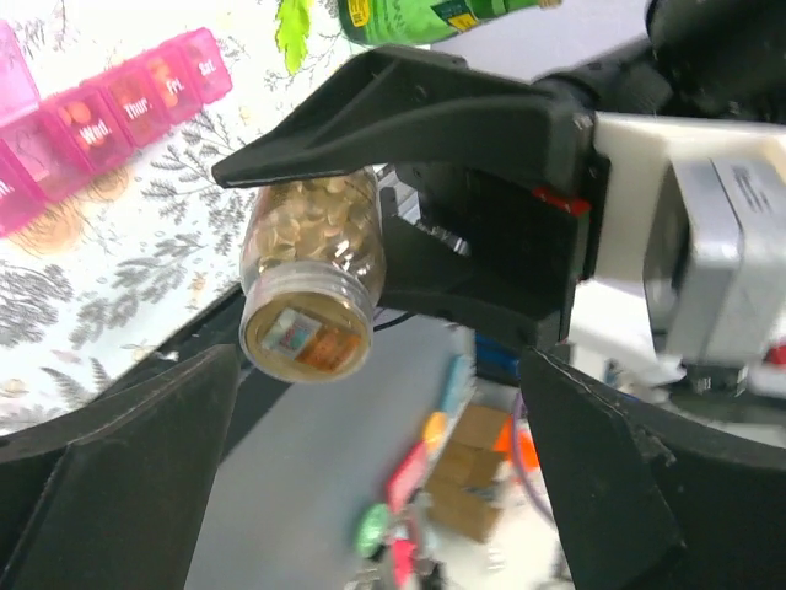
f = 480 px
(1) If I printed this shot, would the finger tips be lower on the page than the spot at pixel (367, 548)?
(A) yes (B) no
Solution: B
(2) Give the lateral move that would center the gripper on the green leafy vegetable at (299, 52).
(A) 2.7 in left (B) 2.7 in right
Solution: A
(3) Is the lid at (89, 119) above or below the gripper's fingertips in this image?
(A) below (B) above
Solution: B
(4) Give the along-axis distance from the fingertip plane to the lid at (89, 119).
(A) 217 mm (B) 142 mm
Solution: B
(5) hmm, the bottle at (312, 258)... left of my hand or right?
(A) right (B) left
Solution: B
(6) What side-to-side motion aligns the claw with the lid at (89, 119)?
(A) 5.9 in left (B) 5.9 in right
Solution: A
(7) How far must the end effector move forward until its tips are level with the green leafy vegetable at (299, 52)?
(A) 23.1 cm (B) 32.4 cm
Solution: B
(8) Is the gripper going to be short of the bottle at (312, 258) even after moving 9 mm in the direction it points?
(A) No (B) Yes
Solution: B
